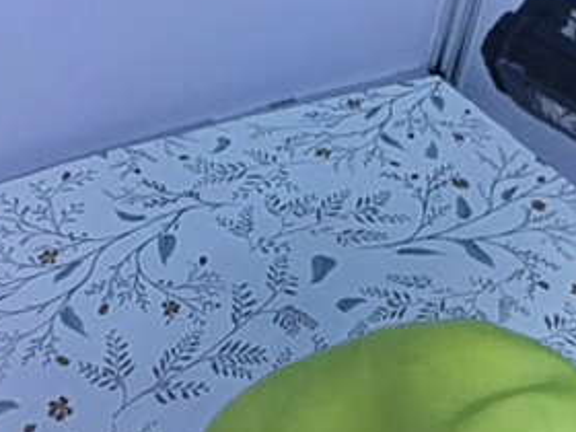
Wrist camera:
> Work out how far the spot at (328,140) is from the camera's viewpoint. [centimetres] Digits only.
64.6
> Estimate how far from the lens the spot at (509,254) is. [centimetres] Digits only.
55.0
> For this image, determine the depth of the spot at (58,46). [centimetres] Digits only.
54.5
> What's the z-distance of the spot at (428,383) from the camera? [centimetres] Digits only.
8.1
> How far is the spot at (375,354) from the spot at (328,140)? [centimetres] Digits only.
56.4
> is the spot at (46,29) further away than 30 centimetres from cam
yes
